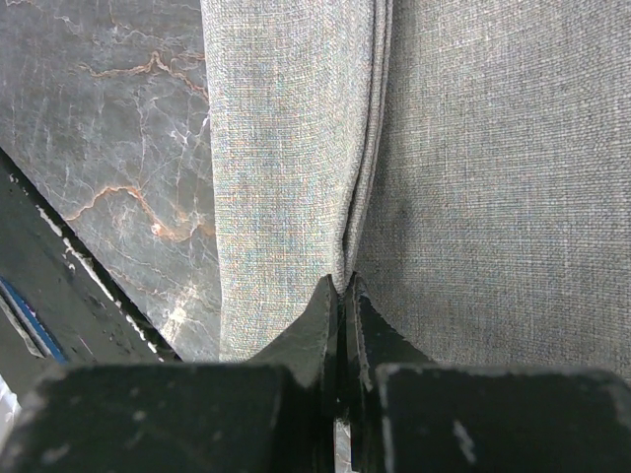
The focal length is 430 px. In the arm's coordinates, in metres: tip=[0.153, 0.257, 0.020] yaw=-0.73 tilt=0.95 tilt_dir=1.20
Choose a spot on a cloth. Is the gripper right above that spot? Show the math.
Cloth: at (532, 265)
Going straight down, the gripper lands at: (355, 282)
Gap right in the picture ≈ 0.061 m
Gap up in the picture ≈ 0.009 m
Picture right, in the arm's axes = (cos(yaw), sin(yaw)) = (cos(-0.73), sin(-0.73)) = (0.745, -0.667)
Picture up, in the arm's axes = (-sin(yaw), cos(yaw)) = (0.667, 0.745)
Move = gap right × picture right + gap up × picture up = 0.061 × (0.745, -0.667) + 0.009 × (0.667, 0.745) = (0.051, -0.034) m
Target = tip + move = (0.153, 0.257) + (0.051, -0.034) = (0.204, 0.223) m
Length of the move = √(0.051² + (-0.034)²) = 0.061 m
Lined up (within 0.02 m)? 0.061 ≥ 0.02, so no
